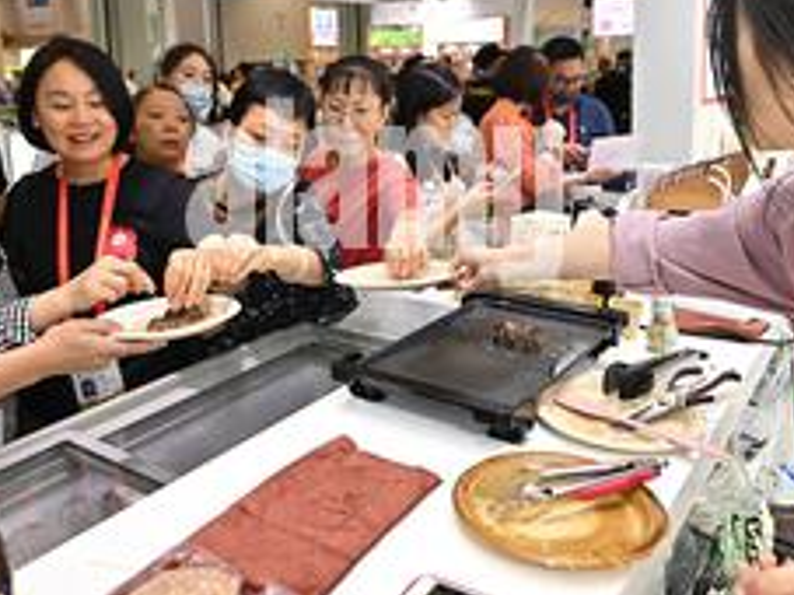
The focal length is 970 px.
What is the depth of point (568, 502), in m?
0.89
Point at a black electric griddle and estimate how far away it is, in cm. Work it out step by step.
Position in the image: (484, 362)
Edge pixels: (341, 379), (617, 337)
Size in the image = √((617 − 341)² + (379 − 337)²) = 279 px
True size ≈ 32.7 cm
Depth = focal length × true size ÷ size in the image = 970 × 32.7 ÷ 279 = 113.7 cm
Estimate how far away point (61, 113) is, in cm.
145.3
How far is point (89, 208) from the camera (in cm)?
151.2
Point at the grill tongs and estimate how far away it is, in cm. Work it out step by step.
Position in the image: (592, 481)
Edge pixels: (522, 491), (662, 470)
Size in the image = √((662 − 522)² + (491 − 470)²) = 142 px
True size ≈ 13.1 cm
Depth = focal length × true size ÷ size in the image = 970 × 13.1 ÷ 142 = 89.5 cm
